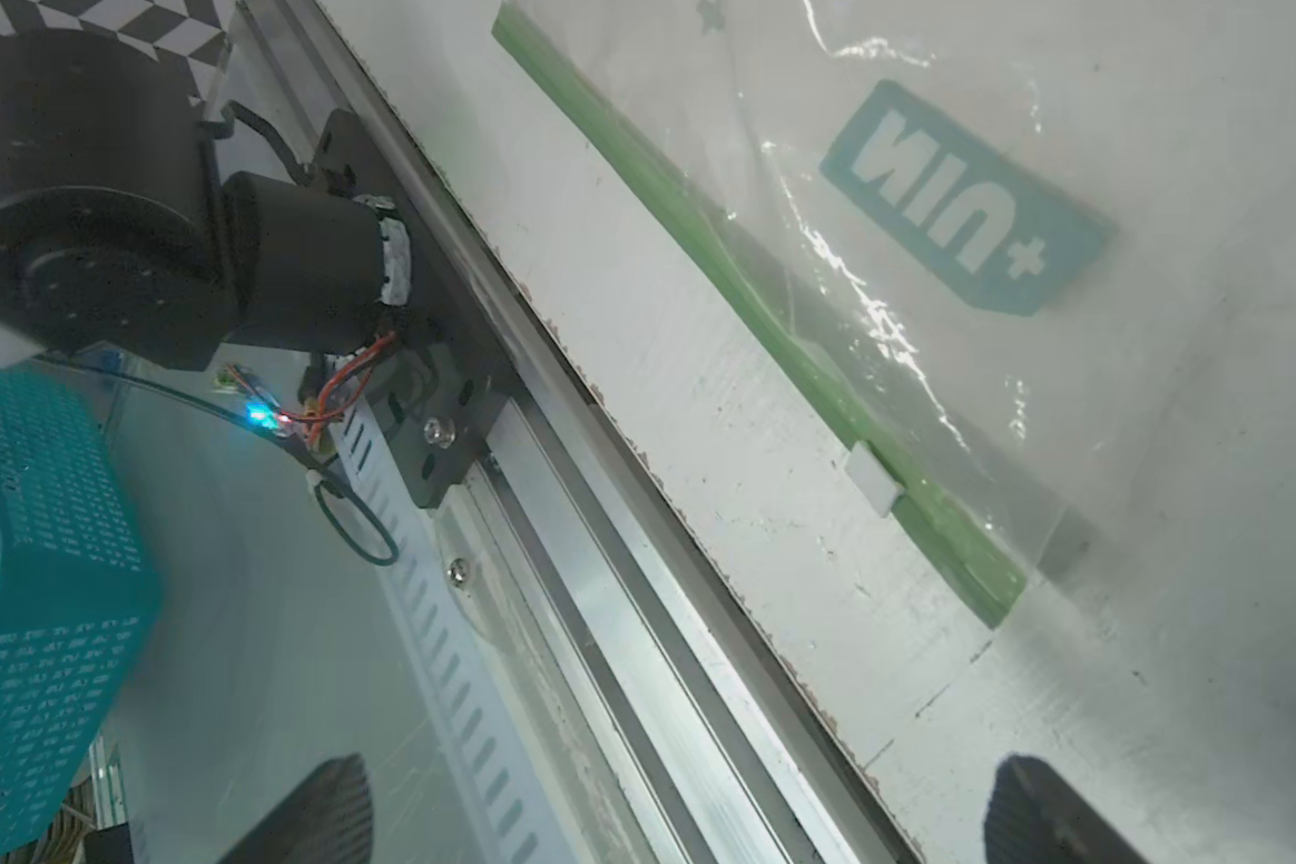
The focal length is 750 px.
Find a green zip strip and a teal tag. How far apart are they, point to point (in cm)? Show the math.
Green zip strip: pixel (981, 573), depth ≈ 15.4 cm
Teal tag: pixel (974, 216), depth ≈ 15.8 cm
Offset across the image ≈ 6.9 cm
Depth offset = 15.8 − 15.4 = 0.4 cm
Distance = √(offset across the image² + depth offset²) = √(6.9² + 0.4²) = 6.9 cm
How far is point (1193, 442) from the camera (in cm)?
13.1
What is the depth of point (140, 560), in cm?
47.2
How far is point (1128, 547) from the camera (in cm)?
13.6
